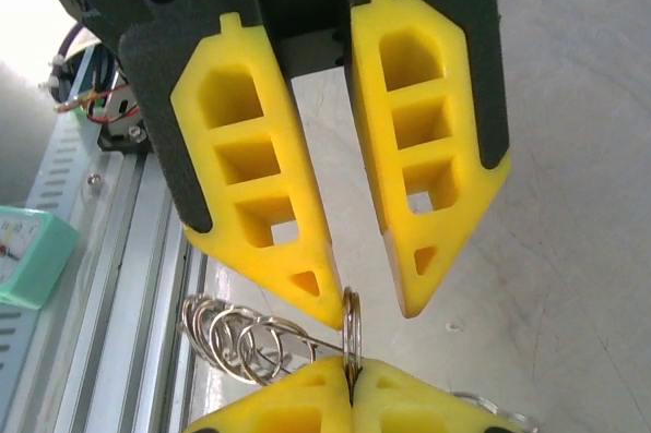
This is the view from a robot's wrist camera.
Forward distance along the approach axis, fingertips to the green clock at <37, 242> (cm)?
Around 17.5 centimetres to go.
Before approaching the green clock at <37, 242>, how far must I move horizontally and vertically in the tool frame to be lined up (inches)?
Move 8.0 inches left and 2.4 inches down.
